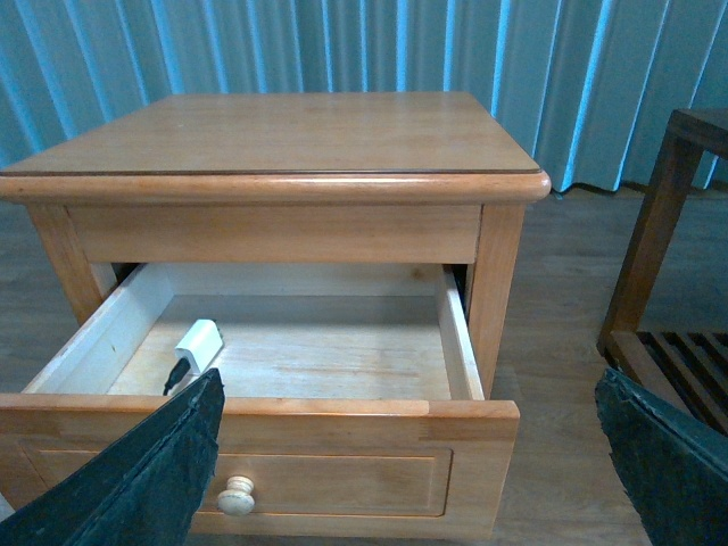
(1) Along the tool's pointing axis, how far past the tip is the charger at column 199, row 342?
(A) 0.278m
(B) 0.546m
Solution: A
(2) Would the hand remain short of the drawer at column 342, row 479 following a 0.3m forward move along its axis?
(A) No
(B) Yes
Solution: A
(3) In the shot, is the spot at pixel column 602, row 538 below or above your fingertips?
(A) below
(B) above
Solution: A
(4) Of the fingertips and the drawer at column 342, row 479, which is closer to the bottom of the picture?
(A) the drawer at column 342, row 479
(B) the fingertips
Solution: A
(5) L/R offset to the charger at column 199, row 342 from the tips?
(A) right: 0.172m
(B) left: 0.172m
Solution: B
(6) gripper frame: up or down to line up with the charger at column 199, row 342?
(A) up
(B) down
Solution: B
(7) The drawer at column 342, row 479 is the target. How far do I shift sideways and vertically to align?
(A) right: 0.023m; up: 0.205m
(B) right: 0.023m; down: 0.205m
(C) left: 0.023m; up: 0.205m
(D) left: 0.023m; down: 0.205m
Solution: D
